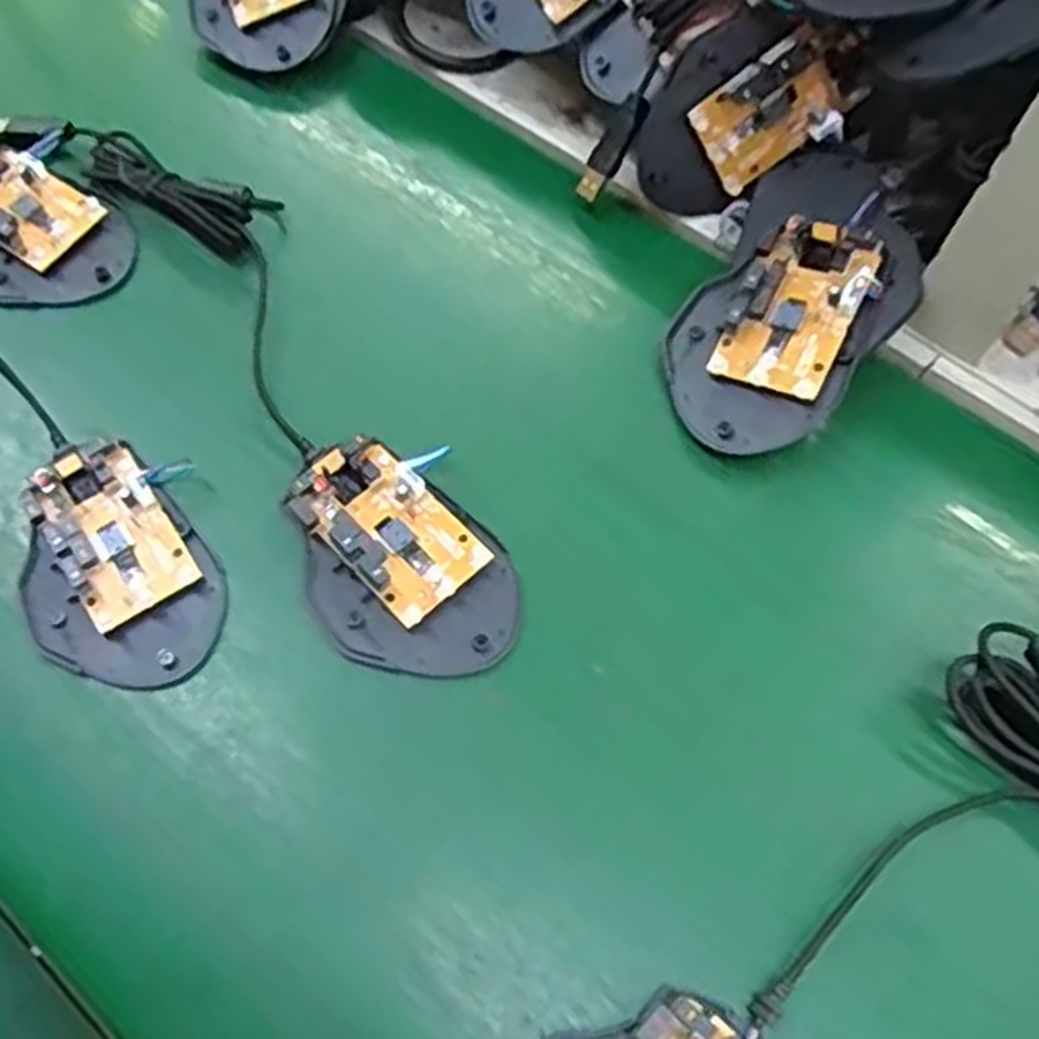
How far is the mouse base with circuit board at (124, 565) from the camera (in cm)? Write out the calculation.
Opposite edges: (123, 440), (123, 689)
Physical span ~ 9.8 cm
Apparent span = 689 - 440 = 249 px
Focal length ~ 960 px
Depth = focal length * physical span / apparent span = 960 * 9.8 / 249 = 37.8 cm
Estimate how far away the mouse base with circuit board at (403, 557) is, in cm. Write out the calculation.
Opposite edges: (386, 444), (388, 672)
Physical span ~ 8.8 cm
Apparent span = sqrt((388 - 386)**2 + (672 - 444)**2) = 228 px
Depth = focal length * physical span / apparent span = 960 * 8.8 / 228 = 37.1 cm
